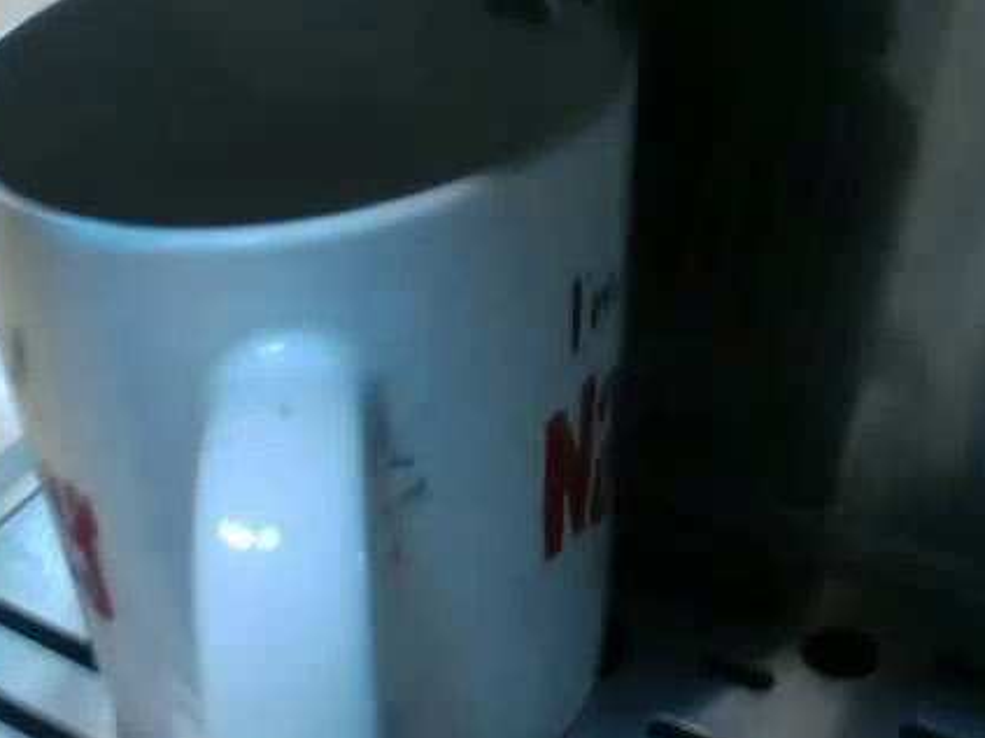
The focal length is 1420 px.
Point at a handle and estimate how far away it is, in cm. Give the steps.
Position in the image: (282, 608)
Endpoints: (200, 673), (373, 664)
Span in pixels = √((373 − 200)² + (673 − 664)²) = 173 px
True span ≈ 1.6 cm
Depth = focal length × true span / span in pixels = 1420 × 1.6 / 173 = 13.1 cm
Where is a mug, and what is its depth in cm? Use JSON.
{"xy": [299, 271], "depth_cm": 14.0}
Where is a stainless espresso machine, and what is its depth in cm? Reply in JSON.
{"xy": [811, 608], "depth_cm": 22.6}
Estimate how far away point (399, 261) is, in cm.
14.2
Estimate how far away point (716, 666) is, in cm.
22.3
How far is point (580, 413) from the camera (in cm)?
17.2
